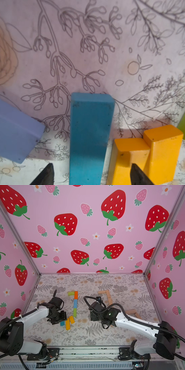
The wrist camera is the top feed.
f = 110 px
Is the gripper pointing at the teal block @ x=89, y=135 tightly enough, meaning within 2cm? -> No.
